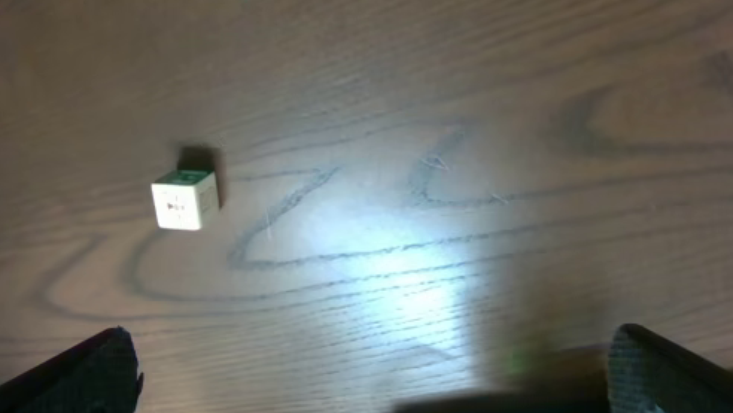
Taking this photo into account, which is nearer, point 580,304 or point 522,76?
point 522,76

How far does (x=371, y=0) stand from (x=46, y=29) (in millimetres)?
215

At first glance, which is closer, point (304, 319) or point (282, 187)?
point (282, 187)

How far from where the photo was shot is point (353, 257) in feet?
1.075

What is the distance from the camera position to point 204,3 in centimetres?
28.0

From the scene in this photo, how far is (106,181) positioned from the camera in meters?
0.343

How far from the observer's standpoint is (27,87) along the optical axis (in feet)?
1.068

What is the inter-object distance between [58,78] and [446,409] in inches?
14.07

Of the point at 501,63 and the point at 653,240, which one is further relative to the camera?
the point at 653,240

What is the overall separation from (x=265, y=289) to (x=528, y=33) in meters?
0.241

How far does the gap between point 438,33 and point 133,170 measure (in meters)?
0.226

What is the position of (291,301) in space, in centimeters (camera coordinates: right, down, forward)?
(-5.4, 6.9, 35.2)

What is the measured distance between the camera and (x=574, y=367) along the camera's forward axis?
1.074 ft

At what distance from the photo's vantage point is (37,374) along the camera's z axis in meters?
0.073

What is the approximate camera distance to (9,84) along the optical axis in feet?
1.074

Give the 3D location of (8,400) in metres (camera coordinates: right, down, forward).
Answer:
(-0.049, 0.026, 0.067)

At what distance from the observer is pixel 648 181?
271mm

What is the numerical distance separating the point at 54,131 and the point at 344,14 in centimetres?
22.5

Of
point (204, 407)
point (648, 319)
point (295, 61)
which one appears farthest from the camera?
point (204, 407)

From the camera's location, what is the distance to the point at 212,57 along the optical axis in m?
0.292

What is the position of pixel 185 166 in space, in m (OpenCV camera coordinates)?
(-0.122, -0.027, 0.325)

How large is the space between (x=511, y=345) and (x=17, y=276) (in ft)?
1.291

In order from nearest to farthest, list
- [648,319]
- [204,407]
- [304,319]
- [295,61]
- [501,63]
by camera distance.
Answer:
[501,63] → [295,61] → [648,319] → [304,319] → [204,407]
